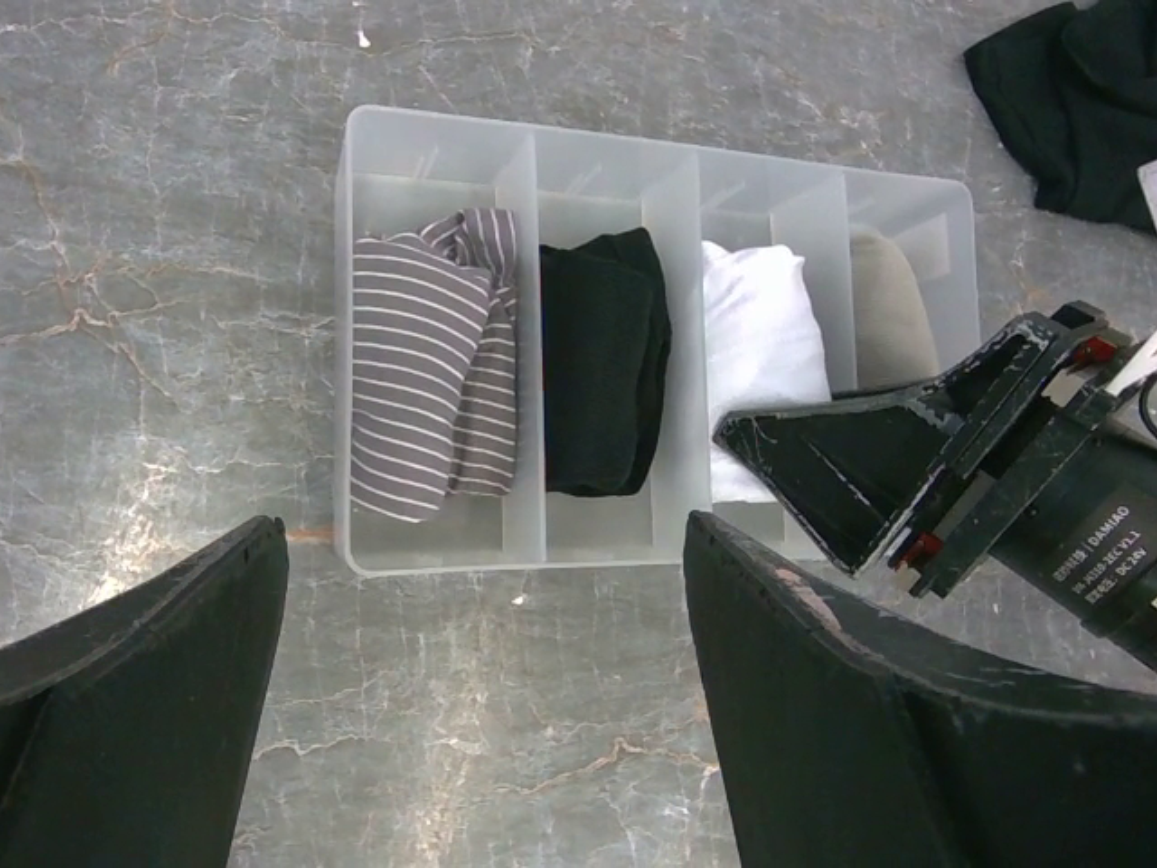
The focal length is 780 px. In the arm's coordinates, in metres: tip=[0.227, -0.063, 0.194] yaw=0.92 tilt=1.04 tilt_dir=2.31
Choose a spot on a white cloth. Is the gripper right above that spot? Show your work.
White cloth: at (765, 360)
Where the gripper would land: (362, 536)
Error right in the image ≈ 0.151 m
Error up in the image ≈ 0.068 m
Image right, in the arm's axes = (cos(yaw), sin(yaw)) = (cos(0.92), sin(0.92)) = (0.606, 0.796)
Image up, in the arm's axes = (-sin(yaw), cos(yaw)) = (-0.796, 0.606)
Move = error right × image right + error up × image up = 0.151 × (0.606, 0.796) + 0.068 × (-0.796, 0.606) = (0.037, 0.161) m
New position = tip + move = (0.227, -0.063) + (0.037, 0.161) = (0.264, 0.098) m
Distance to move = √(0.037² + 0.161²) = 0.165 m
Lined up (within 0.02 m)? 0.165 ≥ 0.02, so no
